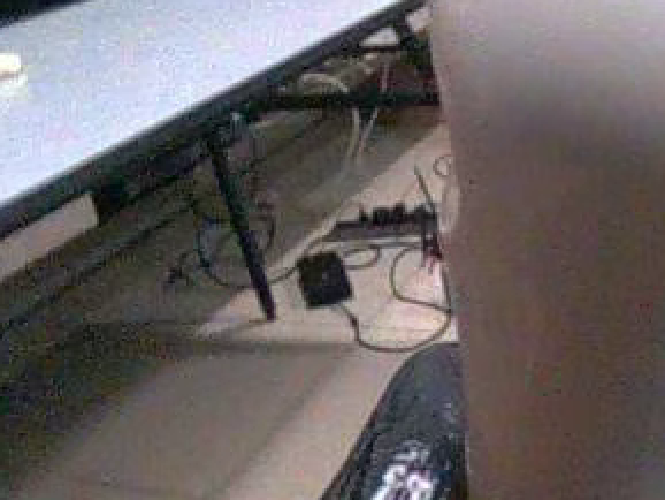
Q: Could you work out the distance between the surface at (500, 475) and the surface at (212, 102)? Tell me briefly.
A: About 80.4 cm.
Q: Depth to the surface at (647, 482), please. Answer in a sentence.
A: That's 5.3 cm.
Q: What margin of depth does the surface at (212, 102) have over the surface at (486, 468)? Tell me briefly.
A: Something like 78.4 cm.
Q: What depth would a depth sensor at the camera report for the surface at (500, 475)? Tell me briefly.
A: Looks like 5.9 cm.
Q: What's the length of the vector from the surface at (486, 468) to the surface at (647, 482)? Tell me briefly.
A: Looks like 1.1 cm.
